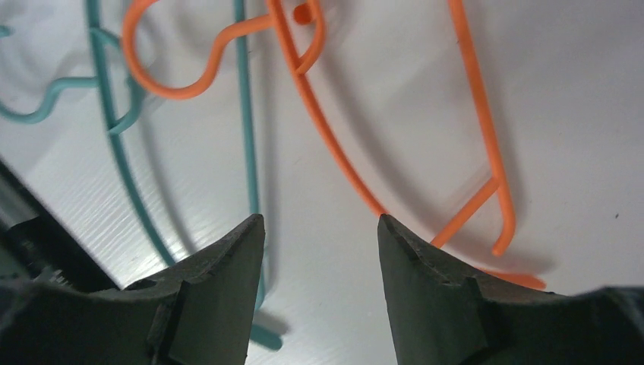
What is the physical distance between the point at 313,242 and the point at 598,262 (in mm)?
174

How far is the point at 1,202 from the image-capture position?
27.0 centimetres

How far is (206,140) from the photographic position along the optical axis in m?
0.22

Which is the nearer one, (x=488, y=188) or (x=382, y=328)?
(x=488, y=188)

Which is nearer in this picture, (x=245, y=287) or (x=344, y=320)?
(x=245, y=287)

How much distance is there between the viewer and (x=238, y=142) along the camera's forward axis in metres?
0.21

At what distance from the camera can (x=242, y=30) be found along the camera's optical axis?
0.596ft

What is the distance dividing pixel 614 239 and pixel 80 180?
361 millimetres

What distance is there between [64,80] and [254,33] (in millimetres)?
128

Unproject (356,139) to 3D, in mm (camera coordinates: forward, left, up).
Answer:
(199, -19, 26)

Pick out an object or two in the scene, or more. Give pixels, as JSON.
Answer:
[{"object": "thin orange plastic hanger", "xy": [326, 129]}, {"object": "thin teal-blue plastic hanger", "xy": [244, 114]}]

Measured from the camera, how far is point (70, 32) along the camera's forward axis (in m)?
0.21

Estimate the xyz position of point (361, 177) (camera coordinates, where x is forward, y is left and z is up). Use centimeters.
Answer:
(20.5, -2.3, 0.3)

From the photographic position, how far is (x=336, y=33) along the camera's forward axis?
0.18 metres

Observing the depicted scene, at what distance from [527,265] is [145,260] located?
0.27 m

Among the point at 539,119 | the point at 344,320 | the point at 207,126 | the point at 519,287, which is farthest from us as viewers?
the point at 344,320

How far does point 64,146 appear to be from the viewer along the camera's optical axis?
0.785ft

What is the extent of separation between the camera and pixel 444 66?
179 mm
